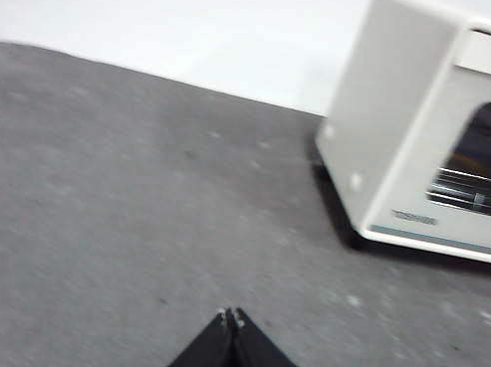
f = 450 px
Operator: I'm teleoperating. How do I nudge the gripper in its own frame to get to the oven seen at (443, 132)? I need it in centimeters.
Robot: The gripper should go 15.7 centimeters to the right, 2.2 centimeters up and 23.9 centimeters forward.
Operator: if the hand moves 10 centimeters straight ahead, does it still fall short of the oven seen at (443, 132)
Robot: yes
